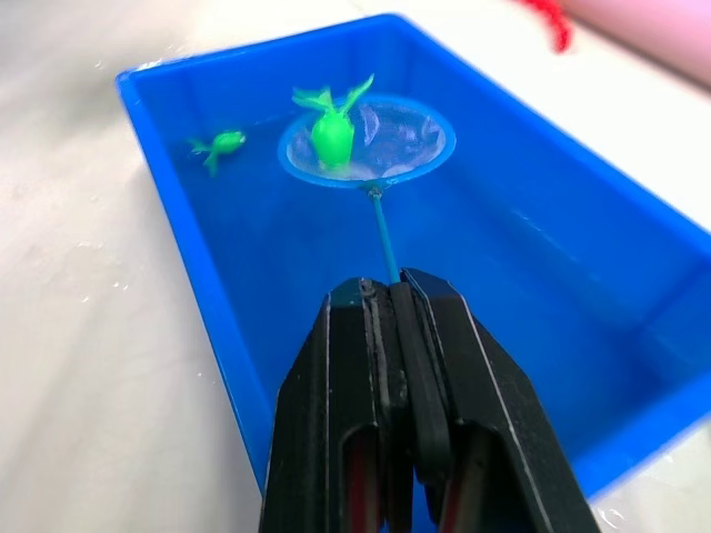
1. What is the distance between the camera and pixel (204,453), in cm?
Estimated at 19.9 cm.
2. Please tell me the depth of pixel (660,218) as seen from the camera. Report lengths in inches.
It's 7.6 in away.
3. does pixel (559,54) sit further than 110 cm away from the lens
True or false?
False.
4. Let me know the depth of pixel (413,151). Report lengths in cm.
19.8 cm.
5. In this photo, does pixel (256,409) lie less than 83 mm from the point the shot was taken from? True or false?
False.
